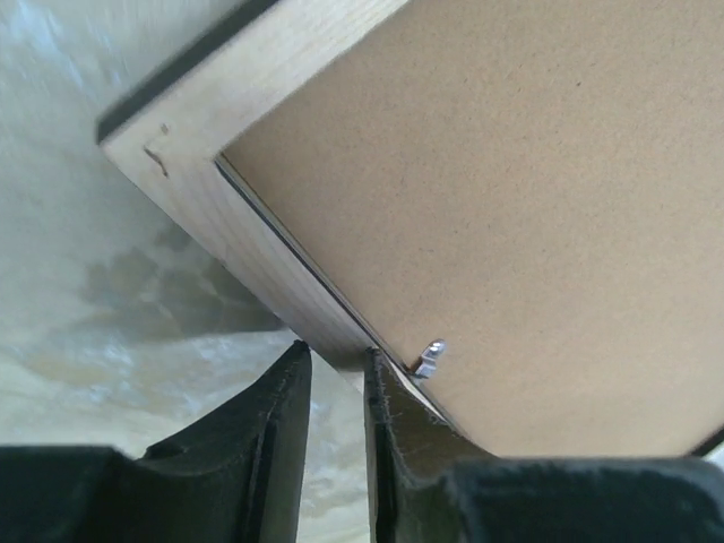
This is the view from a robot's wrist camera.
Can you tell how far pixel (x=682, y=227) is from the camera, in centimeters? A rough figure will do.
20 centimeters.
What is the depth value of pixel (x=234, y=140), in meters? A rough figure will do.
Around 0.12 meters.
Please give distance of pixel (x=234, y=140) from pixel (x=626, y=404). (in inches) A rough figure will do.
approx 10 inches
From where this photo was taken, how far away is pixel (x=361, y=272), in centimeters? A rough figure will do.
Around 15 centimeters.
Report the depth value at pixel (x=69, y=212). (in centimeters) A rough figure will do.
Somewhere near 11 centimeters.
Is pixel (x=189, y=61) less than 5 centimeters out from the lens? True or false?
false
